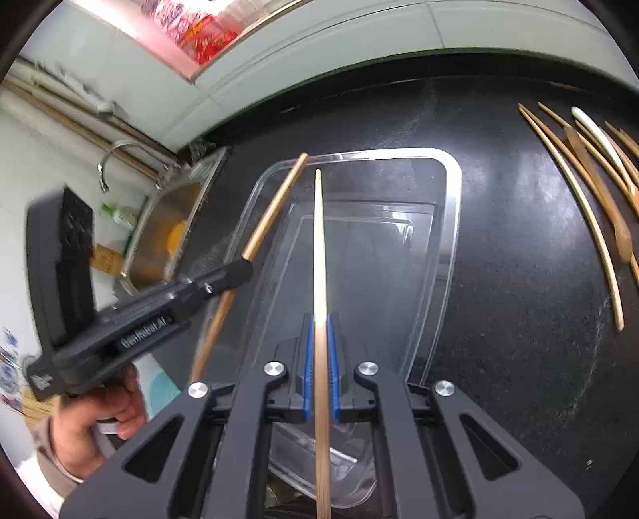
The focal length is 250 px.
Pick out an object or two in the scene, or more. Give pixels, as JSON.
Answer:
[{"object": "curved tap", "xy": [102, 167]}]

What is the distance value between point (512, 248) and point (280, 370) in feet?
0.60

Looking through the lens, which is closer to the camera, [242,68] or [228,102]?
[242,68]

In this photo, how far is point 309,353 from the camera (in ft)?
0.30

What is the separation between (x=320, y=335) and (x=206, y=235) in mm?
326

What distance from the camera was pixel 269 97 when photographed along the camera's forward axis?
14.02 inches

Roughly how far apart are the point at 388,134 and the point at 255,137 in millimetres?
275

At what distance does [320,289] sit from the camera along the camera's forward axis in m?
0.13

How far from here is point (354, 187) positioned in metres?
0.21

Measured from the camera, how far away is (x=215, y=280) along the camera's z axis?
0.503ft

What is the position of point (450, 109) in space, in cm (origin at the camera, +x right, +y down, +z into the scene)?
(14.9, -17.5, 21.3)

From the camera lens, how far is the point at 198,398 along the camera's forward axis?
0.199ft

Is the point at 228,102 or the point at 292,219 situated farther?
the point at 228,102

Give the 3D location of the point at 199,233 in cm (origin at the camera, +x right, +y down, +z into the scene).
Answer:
(-21.3, -4.9, 38.6)

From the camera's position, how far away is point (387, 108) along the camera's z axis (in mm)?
261

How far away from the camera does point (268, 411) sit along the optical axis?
0.07 m

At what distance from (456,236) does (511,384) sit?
115mm

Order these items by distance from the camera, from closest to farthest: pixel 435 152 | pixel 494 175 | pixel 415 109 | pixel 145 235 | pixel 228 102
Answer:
1. pixel 435 152
2. pixel 494 175
3. pixel 415 109
4. pixel 228 102
5. pixel 145 235
